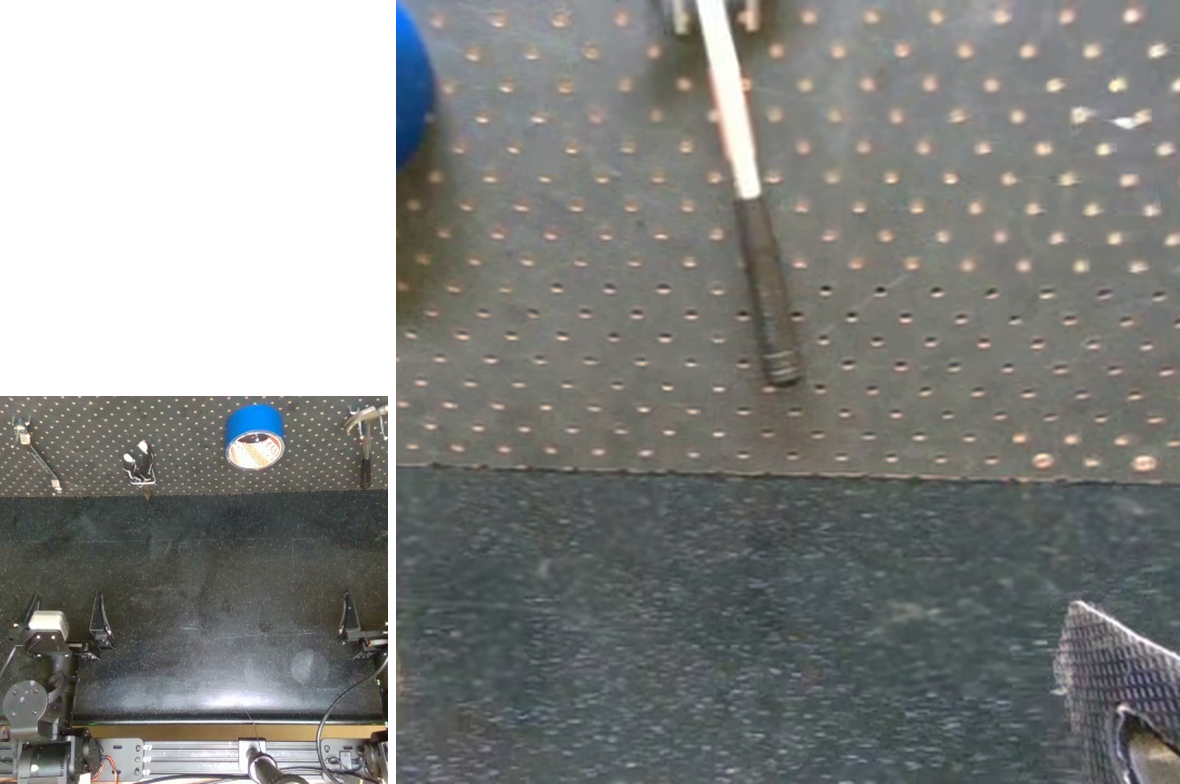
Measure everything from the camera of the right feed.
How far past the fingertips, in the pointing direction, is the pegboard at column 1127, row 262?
The approach depth from the fingertips to the pegboard at column 1127, row 262 is about 246mm.
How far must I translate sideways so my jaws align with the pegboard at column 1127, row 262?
Measured left/right from the fingertips, the pegboard at column 1127, row 262 sits 177mm right.
